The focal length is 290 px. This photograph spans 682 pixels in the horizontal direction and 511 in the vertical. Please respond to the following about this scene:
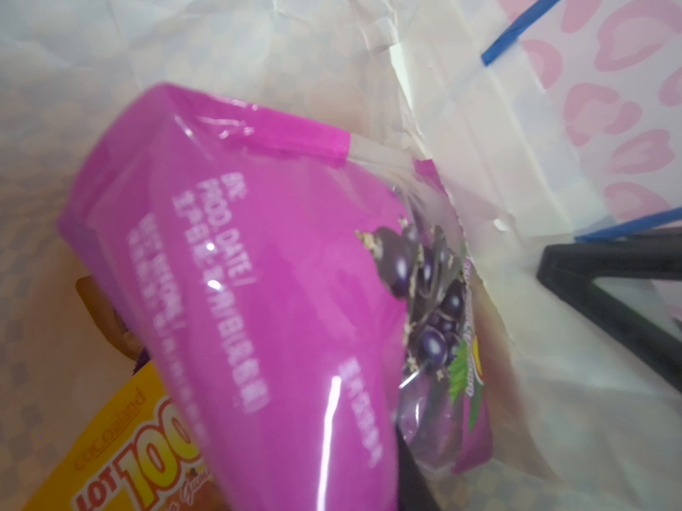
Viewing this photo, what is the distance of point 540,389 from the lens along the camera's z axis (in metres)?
0.124

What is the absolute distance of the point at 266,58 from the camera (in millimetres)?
142

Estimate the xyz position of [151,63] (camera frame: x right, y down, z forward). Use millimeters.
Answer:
(-71, -67, 108)

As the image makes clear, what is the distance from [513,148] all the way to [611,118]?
36.6 cm

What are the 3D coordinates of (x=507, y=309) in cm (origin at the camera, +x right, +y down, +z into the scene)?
(7.2, 2.2, 12.5)

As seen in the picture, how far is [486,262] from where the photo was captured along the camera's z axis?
126 millimetres

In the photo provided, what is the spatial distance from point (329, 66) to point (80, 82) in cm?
10.3

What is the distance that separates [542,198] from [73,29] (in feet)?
0.514

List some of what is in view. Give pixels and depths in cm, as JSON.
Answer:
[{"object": "yellow packet", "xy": [129, 454], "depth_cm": 13.3}]

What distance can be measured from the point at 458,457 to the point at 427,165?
11.8cm

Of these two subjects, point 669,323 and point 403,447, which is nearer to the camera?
point 403,447

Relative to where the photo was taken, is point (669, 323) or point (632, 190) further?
point (632, 190)

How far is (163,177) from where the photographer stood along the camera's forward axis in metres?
0.055

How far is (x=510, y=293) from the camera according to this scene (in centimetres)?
12.2

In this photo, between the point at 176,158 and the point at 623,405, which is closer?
the point at 176,158

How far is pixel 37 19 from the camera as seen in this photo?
0.267 ft

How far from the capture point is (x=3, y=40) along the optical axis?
80 mm

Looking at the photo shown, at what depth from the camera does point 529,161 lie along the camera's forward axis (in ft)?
0.333
